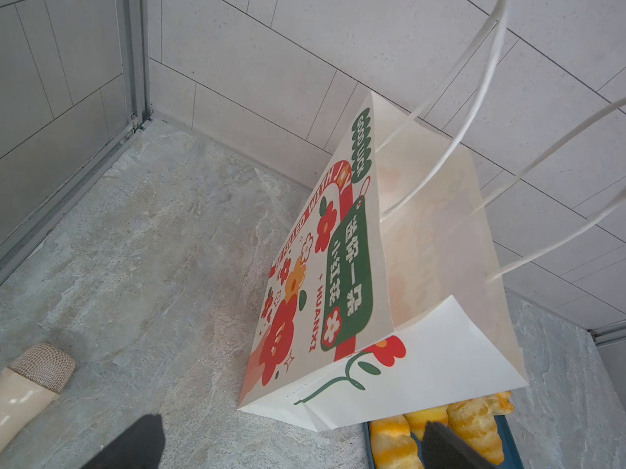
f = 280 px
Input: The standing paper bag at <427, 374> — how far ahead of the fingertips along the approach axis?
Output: 7.5cm
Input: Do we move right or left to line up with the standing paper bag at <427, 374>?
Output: right
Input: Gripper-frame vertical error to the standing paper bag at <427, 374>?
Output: 5.6cm down
